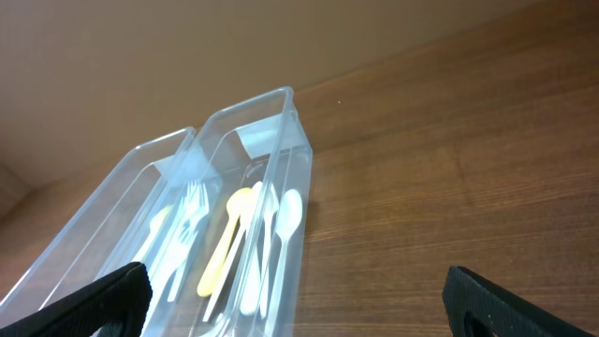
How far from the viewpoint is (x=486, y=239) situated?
24.1cm

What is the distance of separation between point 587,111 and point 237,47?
51.6cm

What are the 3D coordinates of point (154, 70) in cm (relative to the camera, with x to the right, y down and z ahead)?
(-29.4, -20.1, 62.6)

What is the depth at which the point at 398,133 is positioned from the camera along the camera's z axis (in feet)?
1.266

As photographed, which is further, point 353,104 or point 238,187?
point 353,104

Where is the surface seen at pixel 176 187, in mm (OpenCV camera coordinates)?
(-188, 32, 472)

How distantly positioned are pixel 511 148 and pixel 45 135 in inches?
39.08

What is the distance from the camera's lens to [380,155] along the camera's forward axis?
14.45 inches

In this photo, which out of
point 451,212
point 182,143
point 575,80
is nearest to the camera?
point 451,212

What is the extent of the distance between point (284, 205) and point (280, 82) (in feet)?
1.142

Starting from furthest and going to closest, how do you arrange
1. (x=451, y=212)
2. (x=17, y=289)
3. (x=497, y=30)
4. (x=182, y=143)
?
(x=497, y=30) → (x=182, y=143) → (x=17, y=289) → (x=451, y=212)

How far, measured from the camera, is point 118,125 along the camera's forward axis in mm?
735

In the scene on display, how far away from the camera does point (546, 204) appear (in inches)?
9.50

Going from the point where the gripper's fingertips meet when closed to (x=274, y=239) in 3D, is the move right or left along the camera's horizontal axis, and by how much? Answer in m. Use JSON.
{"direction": "left", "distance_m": 0.023}

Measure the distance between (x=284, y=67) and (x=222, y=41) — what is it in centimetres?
12.7

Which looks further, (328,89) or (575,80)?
(328,89)

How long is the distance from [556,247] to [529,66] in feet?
0.872

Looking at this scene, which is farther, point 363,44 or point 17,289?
point 363,44

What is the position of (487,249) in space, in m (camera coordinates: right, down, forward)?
(0.148, 0.064, 0.234)

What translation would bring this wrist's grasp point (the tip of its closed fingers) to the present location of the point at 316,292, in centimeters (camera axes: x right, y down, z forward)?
(1.8, 7.5, 17.2)

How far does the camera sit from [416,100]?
0.422 meters

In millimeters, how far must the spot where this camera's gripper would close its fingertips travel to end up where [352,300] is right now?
177

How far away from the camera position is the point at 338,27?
0.534 meters

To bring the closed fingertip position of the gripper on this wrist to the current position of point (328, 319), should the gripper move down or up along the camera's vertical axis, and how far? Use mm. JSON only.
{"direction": "down", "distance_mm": 89}

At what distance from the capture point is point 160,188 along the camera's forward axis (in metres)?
0.483

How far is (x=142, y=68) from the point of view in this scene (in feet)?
2.050

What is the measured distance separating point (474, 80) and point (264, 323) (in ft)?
1.283
